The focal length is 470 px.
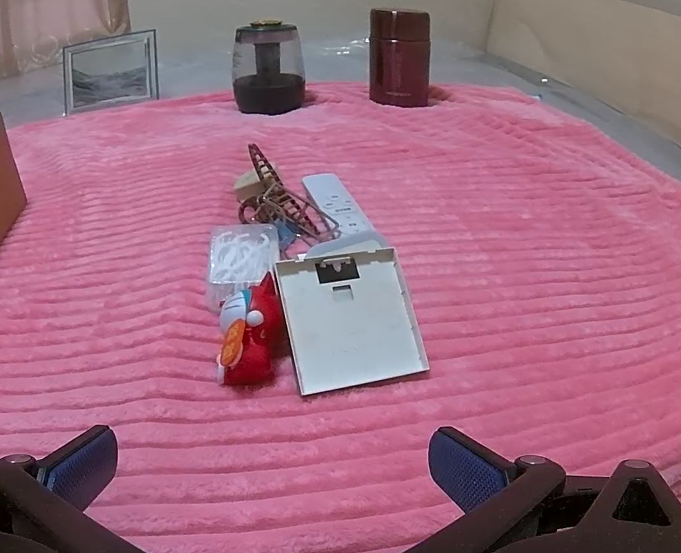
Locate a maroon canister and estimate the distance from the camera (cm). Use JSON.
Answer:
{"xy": [400, 57], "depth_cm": 78.5}

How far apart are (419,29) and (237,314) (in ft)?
2.290

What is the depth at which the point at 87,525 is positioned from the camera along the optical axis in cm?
6.0

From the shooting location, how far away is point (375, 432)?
0.266 m

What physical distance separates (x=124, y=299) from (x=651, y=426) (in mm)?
409

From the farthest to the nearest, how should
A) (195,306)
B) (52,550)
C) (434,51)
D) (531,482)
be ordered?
1. (434,51)
2. (195,306)
3. (531,482)
4. (52,550)

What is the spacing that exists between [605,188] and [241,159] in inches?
19.05

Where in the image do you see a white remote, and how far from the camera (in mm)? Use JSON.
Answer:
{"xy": [339, 210], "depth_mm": 455}

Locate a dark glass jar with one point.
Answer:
[269,69]

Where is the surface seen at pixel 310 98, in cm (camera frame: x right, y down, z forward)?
(-4.7, -32.4, 83.5)

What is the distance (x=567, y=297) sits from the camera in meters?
0.383

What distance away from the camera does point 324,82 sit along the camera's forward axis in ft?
3.090

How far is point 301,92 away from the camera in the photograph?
0.789 meters

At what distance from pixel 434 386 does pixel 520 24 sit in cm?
148.7

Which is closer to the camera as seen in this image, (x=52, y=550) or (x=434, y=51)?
(x=52, y=550)

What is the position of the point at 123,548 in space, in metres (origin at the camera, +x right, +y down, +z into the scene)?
(-0.030, 0.039, 0.056)

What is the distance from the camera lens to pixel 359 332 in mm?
308

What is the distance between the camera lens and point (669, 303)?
0.386 meters

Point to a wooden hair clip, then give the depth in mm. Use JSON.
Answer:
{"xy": [275, 188], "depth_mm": 451}

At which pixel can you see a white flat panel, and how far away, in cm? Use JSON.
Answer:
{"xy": [352, 318], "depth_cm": 31.1}

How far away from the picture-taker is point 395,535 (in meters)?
0.216

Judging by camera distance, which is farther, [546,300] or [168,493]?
[546,300]
